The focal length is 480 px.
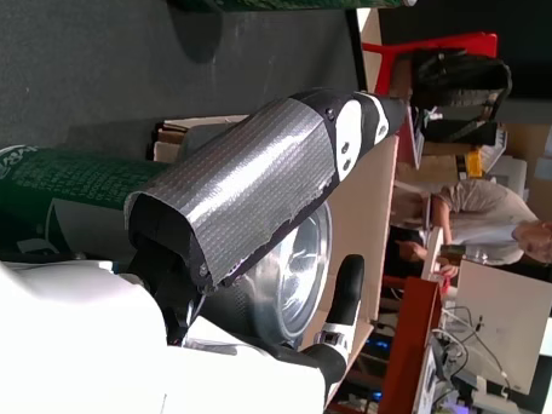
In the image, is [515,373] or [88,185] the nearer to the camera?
[88,185]

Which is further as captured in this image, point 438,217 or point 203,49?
point 438,217

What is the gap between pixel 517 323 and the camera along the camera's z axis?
164.8cm

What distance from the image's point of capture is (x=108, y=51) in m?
0.23

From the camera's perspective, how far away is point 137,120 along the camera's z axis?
9.95 inches

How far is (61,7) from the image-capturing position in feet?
0.65

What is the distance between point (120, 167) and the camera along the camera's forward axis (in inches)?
6.23

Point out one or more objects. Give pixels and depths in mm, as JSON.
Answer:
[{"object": "person", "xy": [494, 219], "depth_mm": 2113}]

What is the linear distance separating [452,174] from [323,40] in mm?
3271

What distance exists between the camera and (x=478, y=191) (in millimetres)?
2189

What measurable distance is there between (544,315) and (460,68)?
2.888ft

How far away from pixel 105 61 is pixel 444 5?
3.23 m

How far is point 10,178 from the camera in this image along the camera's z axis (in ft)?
0.54

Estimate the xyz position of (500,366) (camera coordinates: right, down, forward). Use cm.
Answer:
(77.4, 54.9, 165.0)

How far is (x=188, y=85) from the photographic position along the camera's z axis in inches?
11.37

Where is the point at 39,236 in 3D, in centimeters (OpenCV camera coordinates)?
(-7.8, 1.0, 15.5)

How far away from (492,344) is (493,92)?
0.87 metres

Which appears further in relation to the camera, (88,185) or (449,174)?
(449,174)
